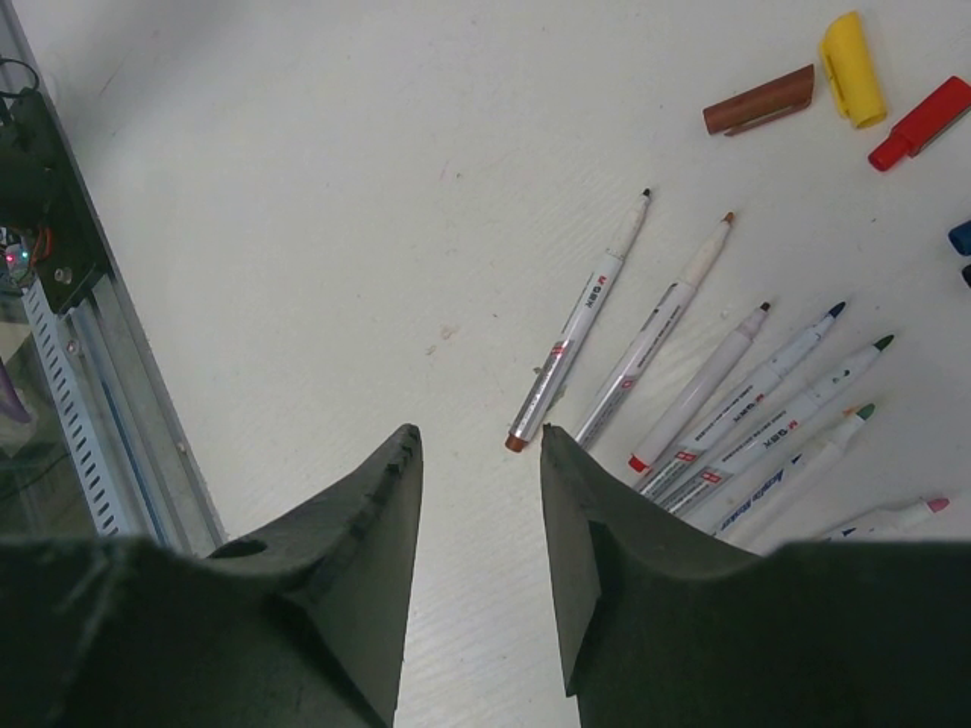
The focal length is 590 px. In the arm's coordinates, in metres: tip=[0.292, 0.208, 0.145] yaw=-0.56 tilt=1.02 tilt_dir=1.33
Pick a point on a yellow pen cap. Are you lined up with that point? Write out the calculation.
Yellow pen cap: at (844, 52)
Going straight down, the gripper lands at: (613, 424)
Error right in the image ≈ 0.092 m
Error up in the image ≈ 0.141 m
Image right, in the arm's axes = (cos(yaw), sin(yaw)) = (cos(-0.56), sin(-0.56)) = (0.847, -0.531)
Image up, in the arm's axes = (-sin(yaw), cos(yaw)) = (0.531, 0.847)
Move = error right * image right + error up * image up = 0.092 * (0.847, -0.531) + 0.141 * (0.531, 0.847) = (0.153, 0.071) m
Goal = tip + move = (0.292, 0.208) + (0.153, 0.071) = (0.445, 0.279) m
Distance to move = sqrt(0.153^2 + 0.071^2) = 0.169 m
Lined up (within 0.02 m)? 0.169 >= 0.02, so no
